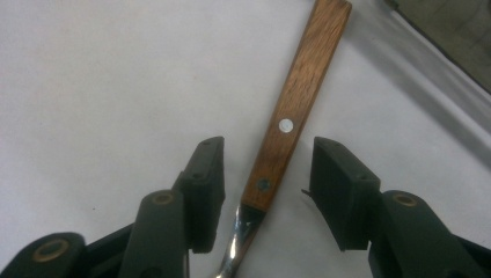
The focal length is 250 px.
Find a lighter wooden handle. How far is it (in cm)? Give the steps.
Position in the image: (329, 14)
Endpoints: (279, 96), (310, 108)
Size in the image = √((310 - 279)² + (108 - 96)²) = 33 px
Actual size ≈ 1.4 cm
Distance = focal length × actual size / size in the image = 250 × 1.4 / 33 = 10.6 cm
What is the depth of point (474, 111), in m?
0.112
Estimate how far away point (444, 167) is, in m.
0.113
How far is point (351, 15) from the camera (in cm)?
11.7
